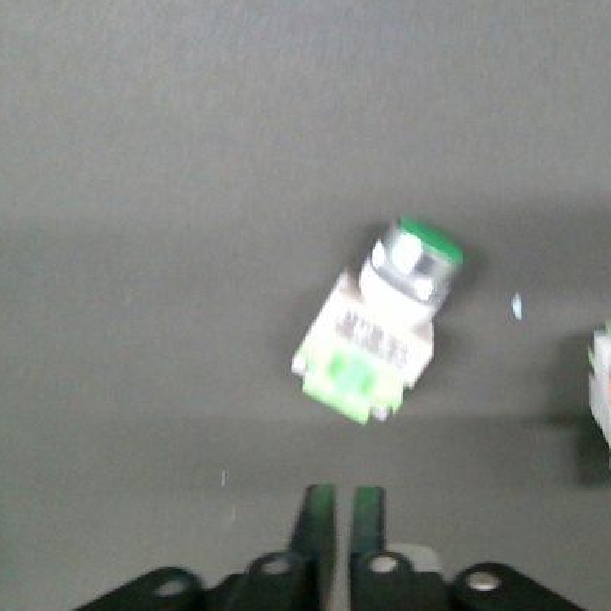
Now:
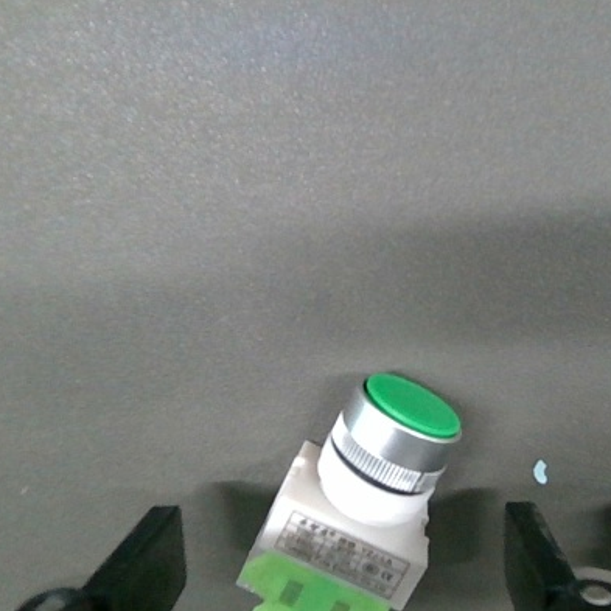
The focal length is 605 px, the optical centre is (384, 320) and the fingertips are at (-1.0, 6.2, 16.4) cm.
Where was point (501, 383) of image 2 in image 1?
[495, 237]
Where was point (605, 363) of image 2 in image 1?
[573, 227]
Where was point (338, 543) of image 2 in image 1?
[371, 333]
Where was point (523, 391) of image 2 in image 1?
[511, 244]
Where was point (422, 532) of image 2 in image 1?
[430, 333]
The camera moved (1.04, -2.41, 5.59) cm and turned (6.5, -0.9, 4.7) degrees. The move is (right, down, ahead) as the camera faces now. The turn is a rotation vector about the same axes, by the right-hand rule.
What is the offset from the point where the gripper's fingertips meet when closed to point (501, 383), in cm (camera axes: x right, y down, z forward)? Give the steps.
In image 1: (495, 237)
Lens distortion: small
Corrected for the turn = (495, 237) rotated by (-6.5, 0.9, -4.7) degrees = (499, 297)
Disparity in y = 297 - 383 = -86 px
Pixels from centre = 297 - 320 = -23 px
Depth = (focal length * move down - pixels from centre * move ahead) / disparity = (605 * (-2.41) - (-23) * 5.59) / (-86) = (-1458.05 - (-128.57)) / (-86) = -1329.48 / (-86) = 15.5 cm
Right of the camera = (x - centre x) * depth / focal length = (501 - 384) * 15.5 / 605 = 3.0 cm
Down from the camera = (y - centre y) * depth / focal length = (383 - 320) * 15.5 / 605 = 1.6 cm
Offset = (right, down, depth) - fingertips = (3.0, 1.6, 15.5) - (-1.0, 6.2, 16.4) = (4.0, -4.6, -0.9) cm
Is that point where the fingertips would close? no
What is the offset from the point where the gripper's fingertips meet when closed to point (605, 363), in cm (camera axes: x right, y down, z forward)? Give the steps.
In image 1: (573, 227)
Lens distortion: small
Corrected for the turn = (573, 227) rotated by (-6.5, 0.9, -4.7) degrees = (576, 281)
Disparity in y = 281 - 363 = -82 px
Pixels from centre = 281 - 320 = -39 px
Depth = (focal length * move down - pixels from centre * move ahead) / disparity = (605 * (-2.41) - (-39) * 5.59) / (-82) = (-1458.05 - (-218.01)) / (-82) = -1240.04 / (-82) = 15.1 cm
Right of the camera = (x - centre x) * depth / focal length = (605 - 384) * 15.1 / 605 = 5.5 cm
Down from the camera = (y - centre y) * depth / focal length = (363 - 320) * 15.1 / 605 = 1.1 cm
Offset = (right, down, depth) - fingertips = (5.5, 1.1, 15.1) - (-1.0, 6.2, 16.4) = (6.5, -5.1, -1.3) cm
Is that point where the fingertips would close? no
